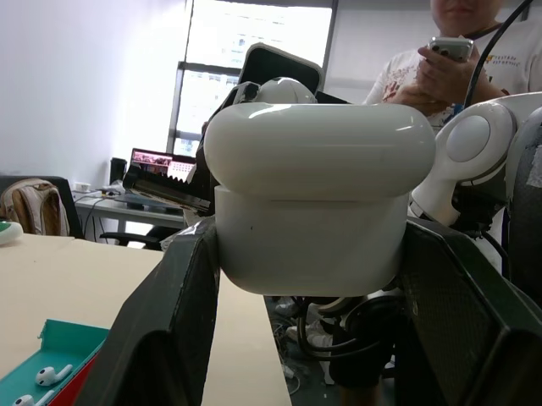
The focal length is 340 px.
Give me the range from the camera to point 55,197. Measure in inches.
40.3
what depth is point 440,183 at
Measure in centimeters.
27.0
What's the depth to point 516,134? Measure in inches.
8.6
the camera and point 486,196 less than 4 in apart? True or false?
false
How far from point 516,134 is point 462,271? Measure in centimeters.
21.0
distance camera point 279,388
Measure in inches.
13.6
